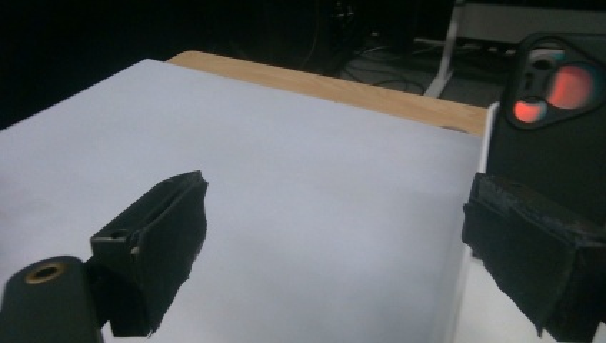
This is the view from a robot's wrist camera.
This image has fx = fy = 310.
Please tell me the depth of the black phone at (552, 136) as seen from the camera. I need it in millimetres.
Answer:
~208 mm
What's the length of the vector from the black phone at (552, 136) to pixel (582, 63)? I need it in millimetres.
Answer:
~48 mm
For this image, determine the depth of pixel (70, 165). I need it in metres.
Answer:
~0.368 m
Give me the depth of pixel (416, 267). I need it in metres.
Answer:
~0.241 m
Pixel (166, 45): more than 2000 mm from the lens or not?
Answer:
No
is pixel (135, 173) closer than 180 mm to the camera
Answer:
No
